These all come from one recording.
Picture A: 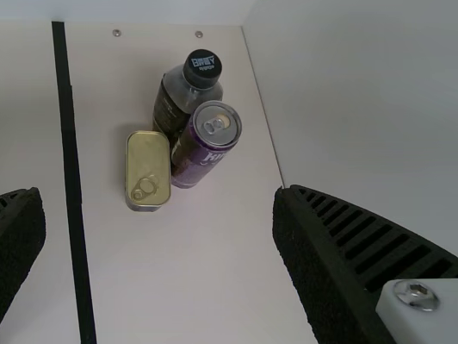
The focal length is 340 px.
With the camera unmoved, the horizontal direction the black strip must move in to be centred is right.
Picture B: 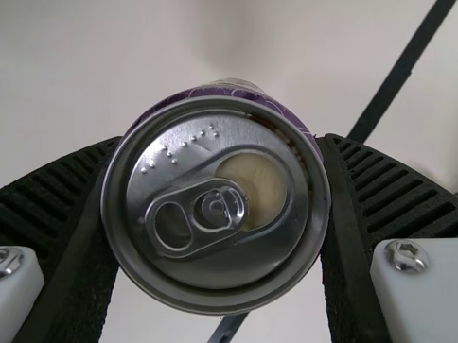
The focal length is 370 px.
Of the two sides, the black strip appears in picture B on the right.
